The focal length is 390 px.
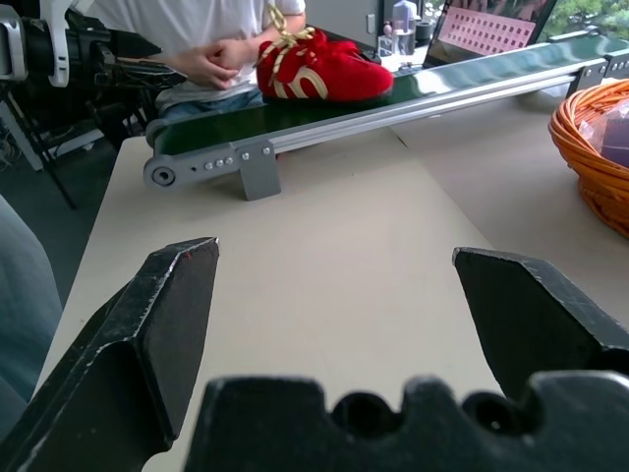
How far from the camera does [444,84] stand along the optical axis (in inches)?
17.66

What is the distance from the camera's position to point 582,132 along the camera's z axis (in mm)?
380

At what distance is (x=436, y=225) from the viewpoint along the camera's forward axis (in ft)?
1.213

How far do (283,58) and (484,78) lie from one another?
9.10 inches

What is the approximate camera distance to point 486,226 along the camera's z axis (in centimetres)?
35.6

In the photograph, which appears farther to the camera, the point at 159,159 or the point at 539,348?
the point at 159,159

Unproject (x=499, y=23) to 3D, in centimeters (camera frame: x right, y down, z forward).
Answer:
(38.7, -43.4, 78.8)

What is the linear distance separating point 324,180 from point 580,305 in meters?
0.406

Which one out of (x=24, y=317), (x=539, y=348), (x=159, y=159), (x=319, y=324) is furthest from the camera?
(x=24, y=317)

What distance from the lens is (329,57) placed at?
401mm

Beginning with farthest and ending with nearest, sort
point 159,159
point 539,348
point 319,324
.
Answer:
point 159,159, point 319,324, point 539,348

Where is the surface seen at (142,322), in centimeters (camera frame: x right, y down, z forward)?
(-2.6, 1.4, 6.1)

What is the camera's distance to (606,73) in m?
0.496

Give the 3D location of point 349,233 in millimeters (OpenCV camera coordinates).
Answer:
(38, -2, 379)

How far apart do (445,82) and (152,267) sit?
0.463 meters

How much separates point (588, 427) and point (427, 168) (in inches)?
17.26

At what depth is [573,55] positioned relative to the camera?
1.602 ft

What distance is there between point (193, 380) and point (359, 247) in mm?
290

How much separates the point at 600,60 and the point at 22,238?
0.883 meters

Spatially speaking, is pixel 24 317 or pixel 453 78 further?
pixel 24 317

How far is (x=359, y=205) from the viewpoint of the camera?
41.6 cm

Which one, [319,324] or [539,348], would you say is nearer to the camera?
[539,348]

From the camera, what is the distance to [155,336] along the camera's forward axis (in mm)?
62
